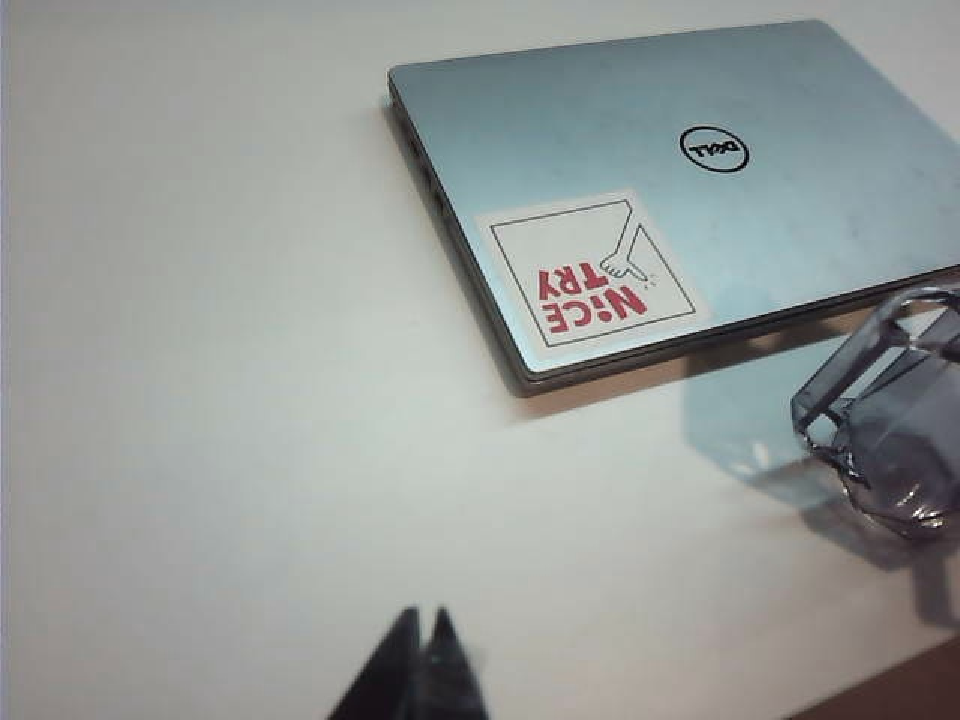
If the image gets a direction arrow showing which way the round logo must move to reach the gripper, does it point left or right? Answer: Left.
Would it be wrong to say the round logo is in the left half of the picture? Answer: Yes.
